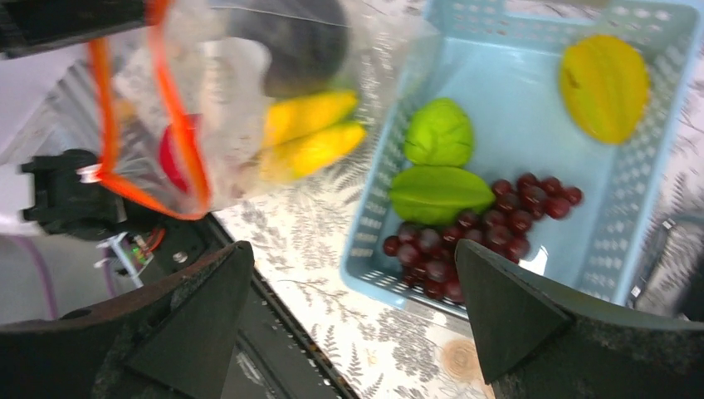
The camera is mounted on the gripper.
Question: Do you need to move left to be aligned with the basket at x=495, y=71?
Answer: Nope

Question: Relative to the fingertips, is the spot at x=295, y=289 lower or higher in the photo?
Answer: Lower

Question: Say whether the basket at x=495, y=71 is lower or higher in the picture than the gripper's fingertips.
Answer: Higher

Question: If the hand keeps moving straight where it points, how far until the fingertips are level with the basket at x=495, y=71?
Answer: Approximately 26.8 cm

